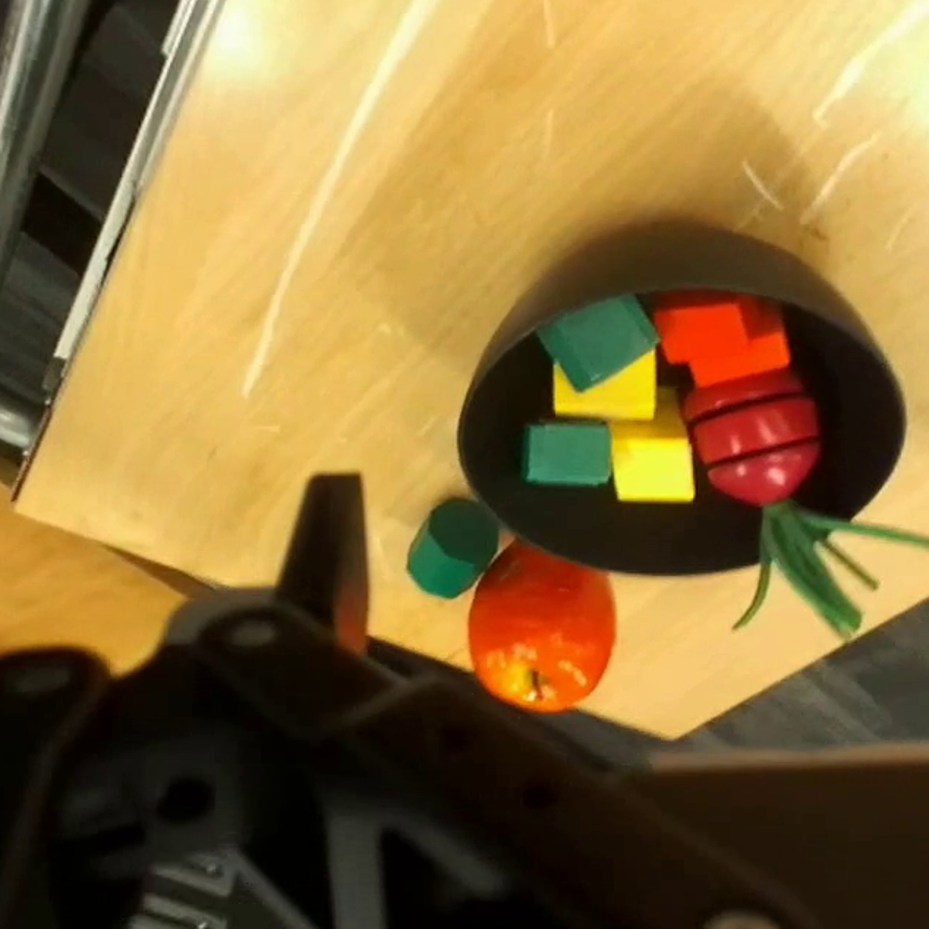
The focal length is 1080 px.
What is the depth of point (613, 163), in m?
0.392
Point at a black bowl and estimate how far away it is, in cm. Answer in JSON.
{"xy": [667, 255], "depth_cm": 39.0}
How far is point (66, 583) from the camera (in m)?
0.846
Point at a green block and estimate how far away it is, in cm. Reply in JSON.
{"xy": [601, 336], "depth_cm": 40.6}
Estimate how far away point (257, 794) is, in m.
0.104
